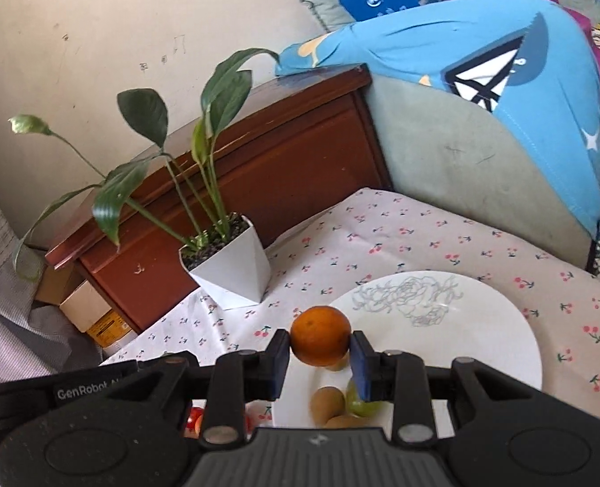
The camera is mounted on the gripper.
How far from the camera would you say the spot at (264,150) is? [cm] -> 41.5 cm
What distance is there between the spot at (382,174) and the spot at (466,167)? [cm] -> 17.3 cm
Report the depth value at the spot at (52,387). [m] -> 0.091 m
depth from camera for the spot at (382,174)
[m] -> 0.507 m
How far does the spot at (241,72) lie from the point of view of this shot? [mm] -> 356 mm
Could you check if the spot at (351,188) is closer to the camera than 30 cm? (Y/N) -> N
